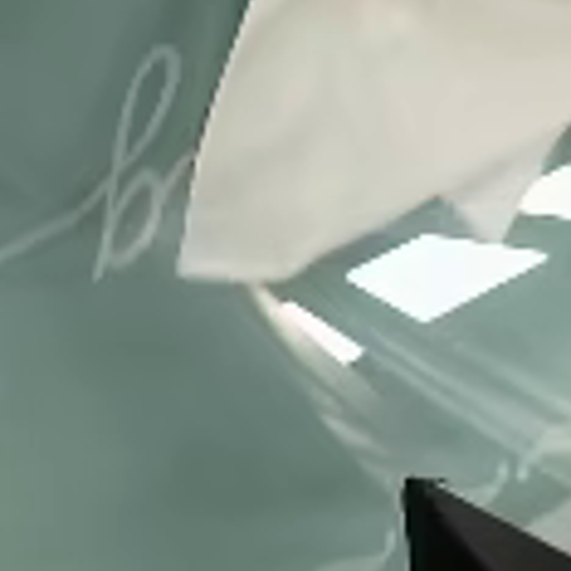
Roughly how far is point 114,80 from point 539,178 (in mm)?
106

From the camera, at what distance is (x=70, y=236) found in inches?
8.95

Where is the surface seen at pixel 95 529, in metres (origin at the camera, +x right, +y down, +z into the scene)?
(-0.041, 0.052, 0.248)

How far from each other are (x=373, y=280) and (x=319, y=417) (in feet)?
0.110

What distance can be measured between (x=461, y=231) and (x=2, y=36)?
0.114 metres

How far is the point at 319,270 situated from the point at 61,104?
0.224 ft

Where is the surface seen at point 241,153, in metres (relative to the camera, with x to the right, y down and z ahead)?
(-0.009, -0.027, 0.238)

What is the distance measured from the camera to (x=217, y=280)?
0.800 feet

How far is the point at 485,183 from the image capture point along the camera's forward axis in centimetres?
27.0

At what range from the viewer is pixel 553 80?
0.269 metres

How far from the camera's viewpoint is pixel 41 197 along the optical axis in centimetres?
22.3

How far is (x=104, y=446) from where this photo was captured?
0.243m

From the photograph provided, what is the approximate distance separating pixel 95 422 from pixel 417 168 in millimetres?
89

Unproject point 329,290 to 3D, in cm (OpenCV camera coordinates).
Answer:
(1.0, 0.1, 25.8)

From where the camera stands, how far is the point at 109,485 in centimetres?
24.6

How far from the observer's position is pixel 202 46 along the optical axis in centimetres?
23.1

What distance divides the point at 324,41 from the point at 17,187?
6.8cm

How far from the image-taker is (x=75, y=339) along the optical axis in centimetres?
23.2
